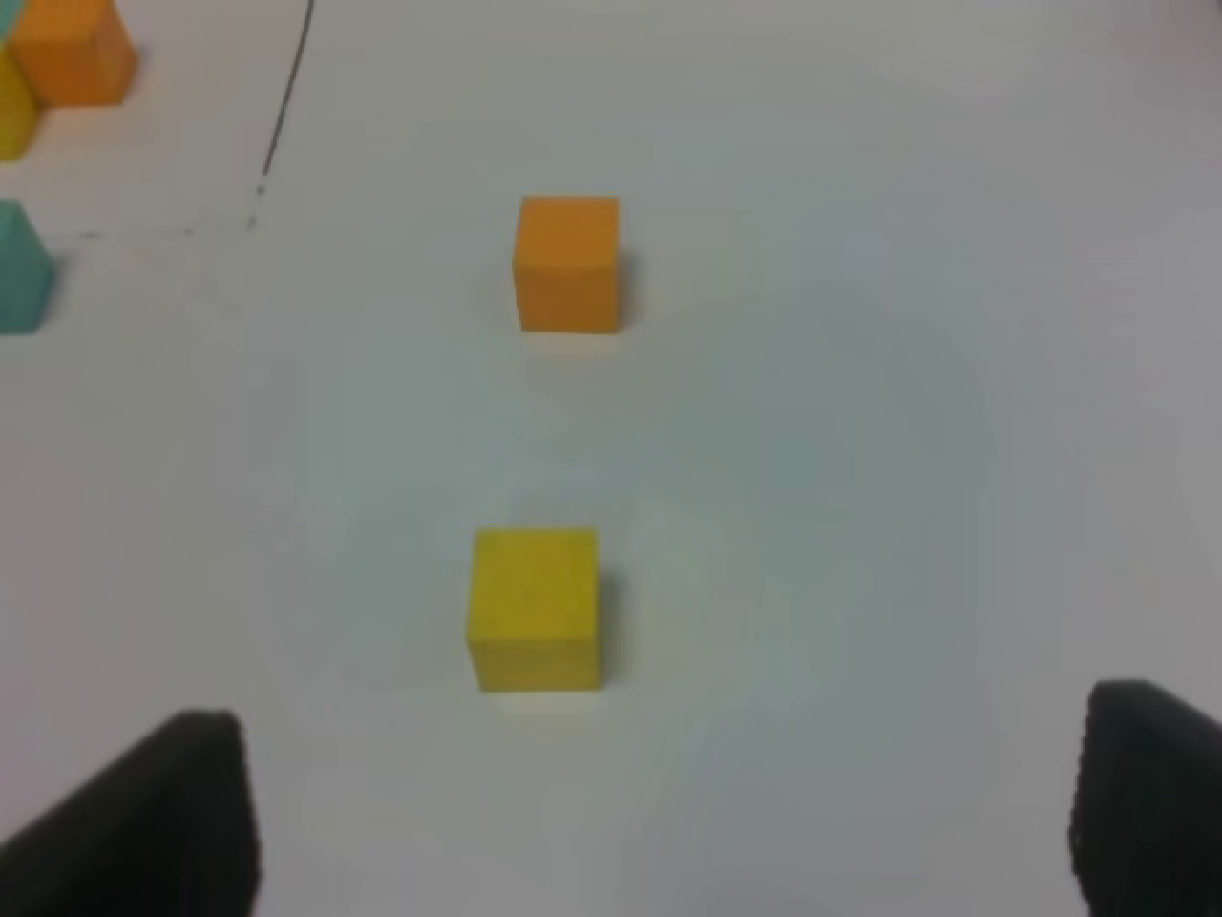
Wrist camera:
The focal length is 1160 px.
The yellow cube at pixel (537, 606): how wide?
1.6in
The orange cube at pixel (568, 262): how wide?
1.6in
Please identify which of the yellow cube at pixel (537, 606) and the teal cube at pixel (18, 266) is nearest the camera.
the yellow cube
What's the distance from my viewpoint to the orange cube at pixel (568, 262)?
17.1in
